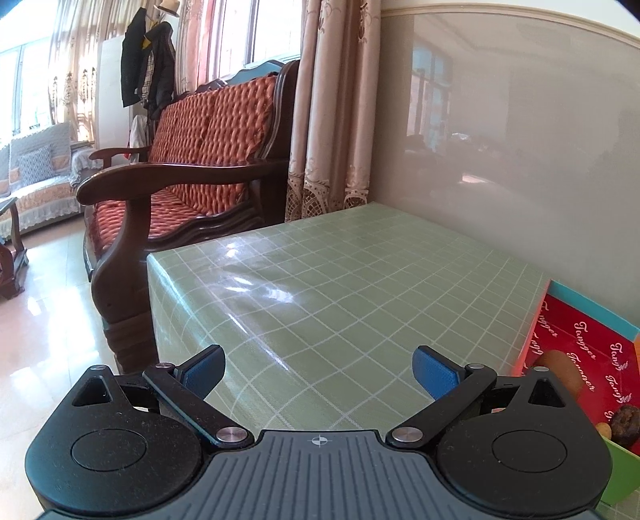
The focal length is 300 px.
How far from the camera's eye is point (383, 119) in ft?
2.217

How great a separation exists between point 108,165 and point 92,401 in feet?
7.085

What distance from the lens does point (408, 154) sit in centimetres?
65.9

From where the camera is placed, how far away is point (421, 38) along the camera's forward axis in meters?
0.522

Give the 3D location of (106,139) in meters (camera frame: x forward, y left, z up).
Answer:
(2.080, 2.021, 1.293)

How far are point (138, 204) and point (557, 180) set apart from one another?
886 mm

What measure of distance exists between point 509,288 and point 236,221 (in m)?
0.704

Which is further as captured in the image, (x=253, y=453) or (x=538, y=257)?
(x=538, y=257)

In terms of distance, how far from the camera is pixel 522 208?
1.636 ft

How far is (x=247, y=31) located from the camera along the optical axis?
113.3 cm

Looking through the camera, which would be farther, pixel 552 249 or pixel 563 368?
pixel 552 249

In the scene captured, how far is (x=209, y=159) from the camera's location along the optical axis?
1.028 metres

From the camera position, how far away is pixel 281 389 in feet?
0.706

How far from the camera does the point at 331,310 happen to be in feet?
1.039

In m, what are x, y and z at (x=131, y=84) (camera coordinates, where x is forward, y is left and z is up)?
(1.543, 1.397, 1.419)

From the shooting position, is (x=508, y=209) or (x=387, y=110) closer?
(x=508, y=209)

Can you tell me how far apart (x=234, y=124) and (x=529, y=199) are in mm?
913
